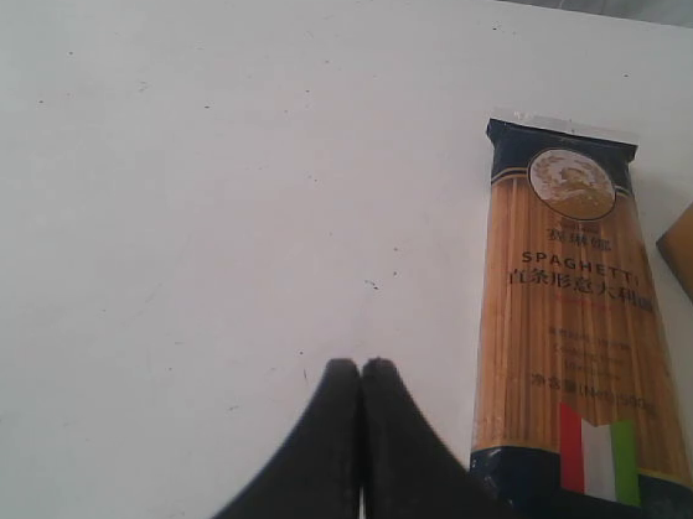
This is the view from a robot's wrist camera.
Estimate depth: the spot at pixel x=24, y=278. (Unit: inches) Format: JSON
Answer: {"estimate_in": 12.6}
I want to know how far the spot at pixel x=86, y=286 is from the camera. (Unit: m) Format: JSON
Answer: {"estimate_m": 0.318}
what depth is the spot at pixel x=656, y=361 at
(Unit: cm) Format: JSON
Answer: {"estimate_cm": 28.0}
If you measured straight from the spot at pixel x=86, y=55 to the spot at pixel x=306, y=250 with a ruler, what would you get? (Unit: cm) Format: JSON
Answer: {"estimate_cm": 29.4}
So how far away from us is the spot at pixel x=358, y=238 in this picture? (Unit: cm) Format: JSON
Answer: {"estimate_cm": 36.1}
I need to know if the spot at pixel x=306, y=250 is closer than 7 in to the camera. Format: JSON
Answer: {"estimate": false}
